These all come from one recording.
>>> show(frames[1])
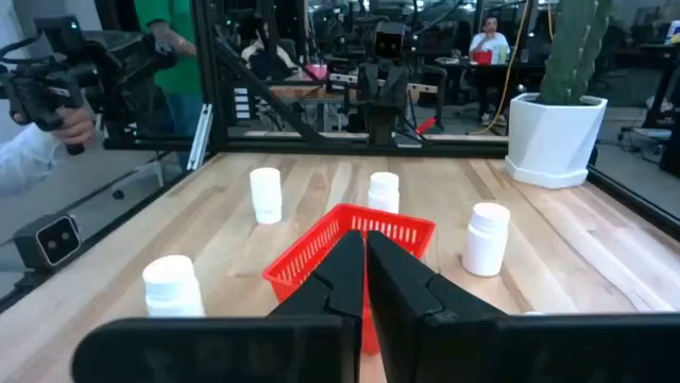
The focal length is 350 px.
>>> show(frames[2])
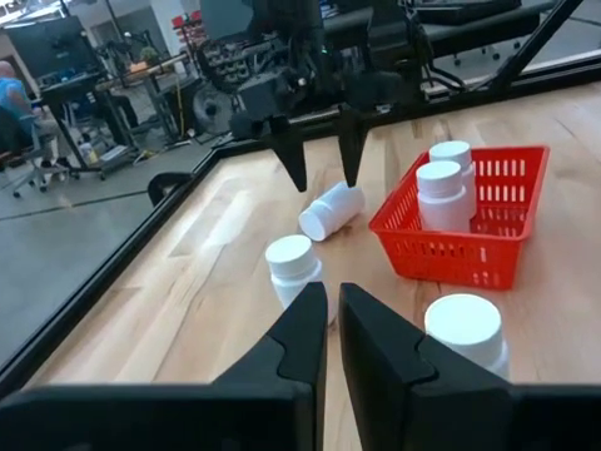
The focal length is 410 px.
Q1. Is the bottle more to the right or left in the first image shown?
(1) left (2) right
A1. 1

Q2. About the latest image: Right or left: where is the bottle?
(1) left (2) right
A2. 2

